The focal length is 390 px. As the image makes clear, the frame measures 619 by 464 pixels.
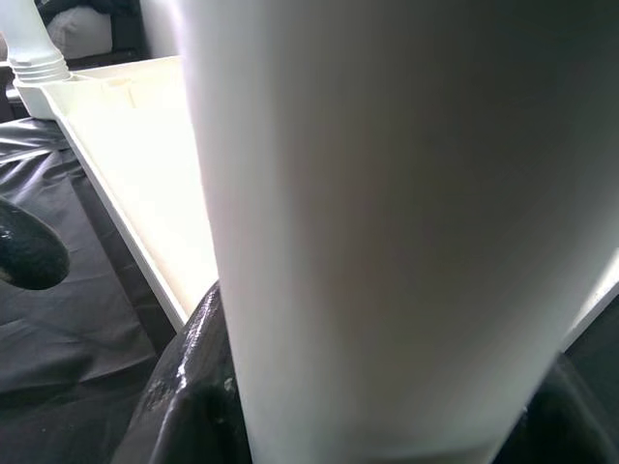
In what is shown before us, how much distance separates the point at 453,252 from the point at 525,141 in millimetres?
15

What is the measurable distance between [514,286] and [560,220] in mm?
10

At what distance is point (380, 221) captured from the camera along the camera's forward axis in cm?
4.7

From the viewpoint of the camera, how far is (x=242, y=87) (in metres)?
0.048

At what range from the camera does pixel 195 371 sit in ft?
0.202

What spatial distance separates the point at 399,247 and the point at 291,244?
14mm

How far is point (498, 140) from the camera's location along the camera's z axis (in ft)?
0.141

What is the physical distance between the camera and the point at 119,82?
38.1 centimetres

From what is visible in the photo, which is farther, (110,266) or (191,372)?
(110,266)

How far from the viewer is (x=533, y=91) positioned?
4.1 centimetres

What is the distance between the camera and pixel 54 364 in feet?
0.620

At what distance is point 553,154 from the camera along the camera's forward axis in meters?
0.044

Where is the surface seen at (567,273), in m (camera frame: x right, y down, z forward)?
(0.036, 0.006, 0.054)

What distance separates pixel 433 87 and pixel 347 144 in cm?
1.1

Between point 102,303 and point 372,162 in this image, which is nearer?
point 372,162

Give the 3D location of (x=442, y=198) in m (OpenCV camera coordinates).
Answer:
(0.016, -0.003, 0.046)

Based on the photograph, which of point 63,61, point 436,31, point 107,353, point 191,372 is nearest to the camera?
point 436,31
